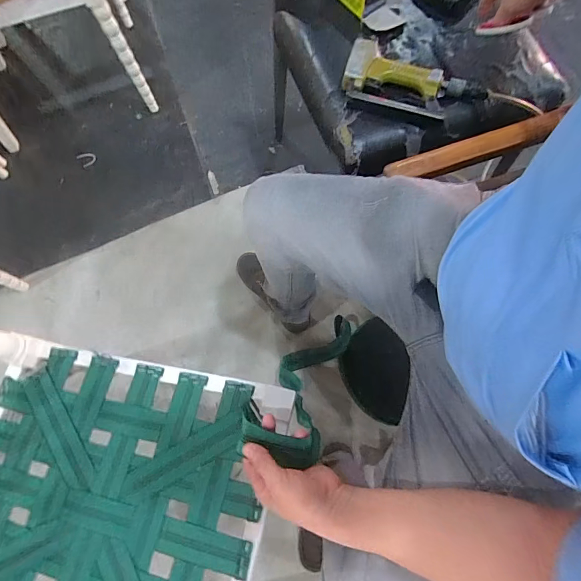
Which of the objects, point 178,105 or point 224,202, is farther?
point 178,105

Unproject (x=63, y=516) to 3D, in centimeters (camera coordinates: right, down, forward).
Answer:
(-32.3, 32.2, 53.3)

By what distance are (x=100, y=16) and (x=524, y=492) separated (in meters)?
1.270

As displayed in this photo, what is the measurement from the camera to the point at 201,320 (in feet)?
3.432

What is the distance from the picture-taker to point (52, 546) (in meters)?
0.524

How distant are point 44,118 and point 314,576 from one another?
152.6 centimetres

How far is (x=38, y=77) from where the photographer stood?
53.34 inches

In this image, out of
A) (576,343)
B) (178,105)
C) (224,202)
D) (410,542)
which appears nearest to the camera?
(576,343)

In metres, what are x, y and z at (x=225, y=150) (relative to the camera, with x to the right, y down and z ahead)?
(-0.208, -0.449, 1.200)

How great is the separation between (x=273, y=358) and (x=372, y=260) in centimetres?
55.5

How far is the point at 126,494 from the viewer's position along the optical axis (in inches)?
21.16

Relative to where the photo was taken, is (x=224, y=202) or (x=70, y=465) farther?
(x=224, y=202)

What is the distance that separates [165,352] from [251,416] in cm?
53.1

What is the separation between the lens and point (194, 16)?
135.1 cm

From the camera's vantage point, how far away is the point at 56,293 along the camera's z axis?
3.556ft

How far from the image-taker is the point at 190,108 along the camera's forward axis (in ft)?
4.273

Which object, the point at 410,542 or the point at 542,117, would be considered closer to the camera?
the point at 410,542

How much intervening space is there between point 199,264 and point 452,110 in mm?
748

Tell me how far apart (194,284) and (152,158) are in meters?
0.491

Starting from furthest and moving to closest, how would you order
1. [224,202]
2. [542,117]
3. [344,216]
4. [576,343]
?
[224,202] → [542,117] → [344,216] → [576,343]

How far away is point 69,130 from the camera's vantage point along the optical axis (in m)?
1.203

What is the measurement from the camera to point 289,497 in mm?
440

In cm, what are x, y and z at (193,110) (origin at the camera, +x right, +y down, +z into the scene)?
(-33.5, -62.3, 129.3)
